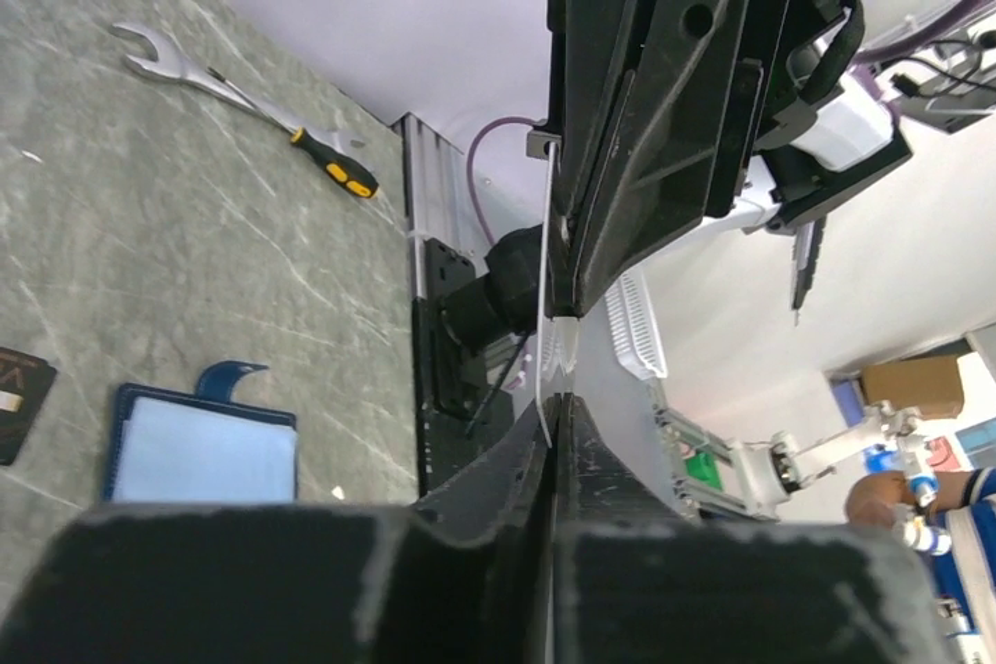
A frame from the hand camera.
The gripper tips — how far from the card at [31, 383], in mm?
299 millimeters
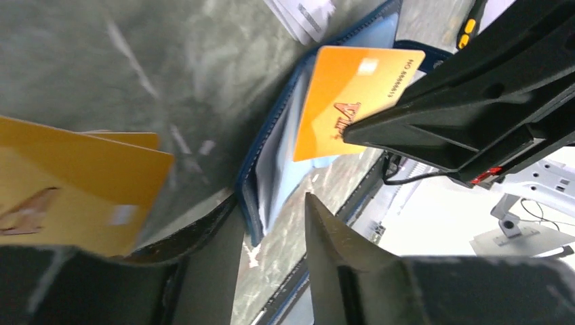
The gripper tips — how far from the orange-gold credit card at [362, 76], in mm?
76 millimeters
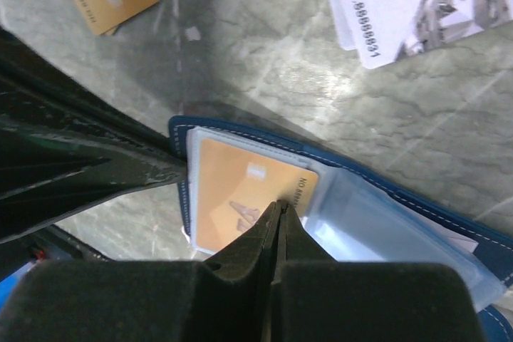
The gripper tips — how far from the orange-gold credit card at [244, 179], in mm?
22 millimeters
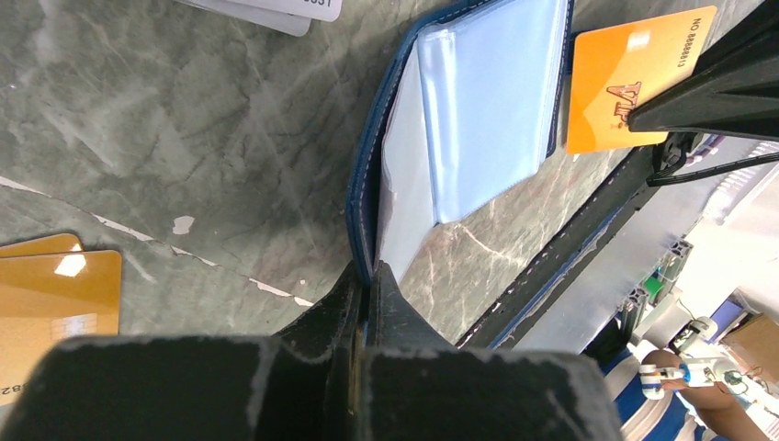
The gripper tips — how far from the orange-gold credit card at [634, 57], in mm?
158 millimeters
